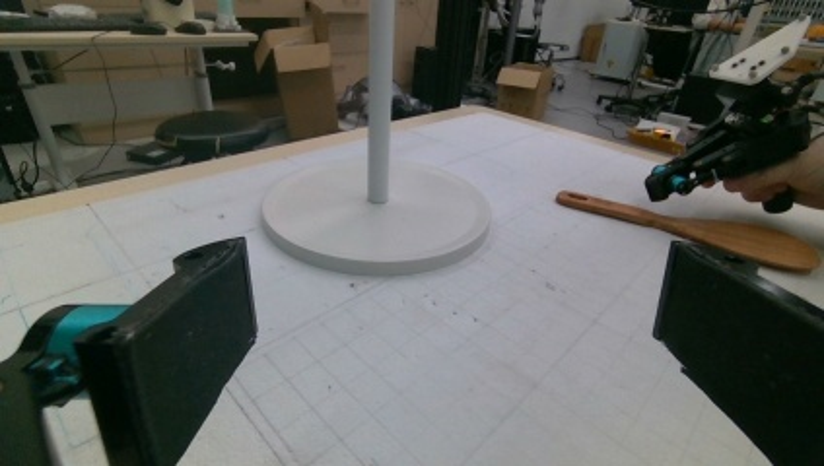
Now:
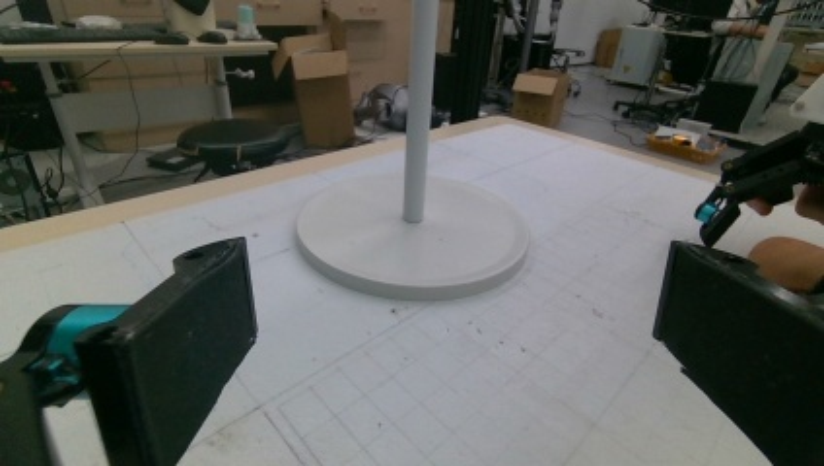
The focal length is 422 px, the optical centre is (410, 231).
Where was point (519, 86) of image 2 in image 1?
[503, 80]
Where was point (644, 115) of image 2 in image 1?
[626, 109]
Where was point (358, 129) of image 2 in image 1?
[342, 122]
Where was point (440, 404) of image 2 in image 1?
[389, 368]
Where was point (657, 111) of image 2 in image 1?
[639, 105]
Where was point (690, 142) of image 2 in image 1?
[670, 135]
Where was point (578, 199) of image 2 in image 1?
[543, 182]
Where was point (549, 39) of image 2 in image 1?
[533, 34]
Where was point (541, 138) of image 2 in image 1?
[513, 127]
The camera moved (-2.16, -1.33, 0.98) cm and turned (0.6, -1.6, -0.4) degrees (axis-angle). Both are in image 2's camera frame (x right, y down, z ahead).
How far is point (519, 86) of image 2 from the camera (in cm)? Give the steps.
Same point in image 1: (503, 80)
Lens distortion: small
Without the rotation = (503, 80) rotated by (-0.6, 1.6, 0.4) degrees = (516, 85)
Shift in x = 516 − 519 = -3 px, too small to triangulate
Depth by eye ≈ 304.8 cm
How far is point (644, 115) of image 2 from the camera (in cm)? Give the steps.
Same point in image 1: (626, 109)
Lens distortion: small
Without the rotation = (626, 109) rotated by (-0.6, 1.6, 0.4) degrees = (641, 114)
Shift in x = 641 − 644 = -3 px, too small to triangulate
Depth by eye ≈ 350.8 cm
